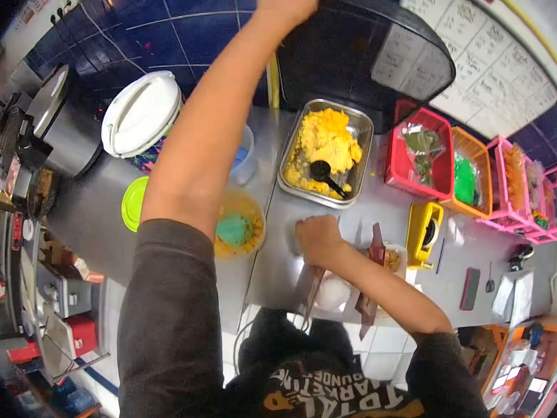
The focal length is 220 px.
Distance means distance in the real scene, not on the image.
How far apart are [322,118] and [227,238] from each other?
0.419 metres

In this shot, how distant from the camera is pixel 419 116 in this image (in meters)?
0.583

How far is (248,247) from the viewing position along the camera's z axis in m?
0.575

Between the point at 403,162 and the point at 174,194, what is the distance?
665 mm

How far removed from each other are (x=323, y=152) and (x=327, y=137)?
0.044 meters

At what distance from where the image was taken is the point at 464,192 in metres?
0.542

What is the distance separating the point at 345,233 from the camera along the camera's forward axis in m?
0.596

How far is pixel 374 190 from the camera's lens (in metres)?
0.615

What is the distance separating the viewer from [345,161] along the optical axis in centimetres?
58.1

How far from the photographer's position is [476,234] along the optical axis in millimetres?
544

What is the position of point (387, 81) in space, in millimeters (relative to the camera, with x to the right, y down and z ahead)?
(299, -360, 486)

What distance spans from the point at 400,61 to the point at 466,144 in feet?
1.328

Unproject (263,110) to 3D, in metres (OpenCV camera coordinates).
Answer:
(-0.057, -0.358, 0.747)

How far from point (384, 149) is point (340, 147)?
171mm

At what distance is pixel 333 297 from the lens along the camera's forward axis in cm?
49.8

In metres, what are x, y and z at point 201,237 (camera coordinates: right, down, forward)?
(-0.064, 0.023, 0.173)

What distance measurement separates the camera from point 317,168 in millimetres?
576
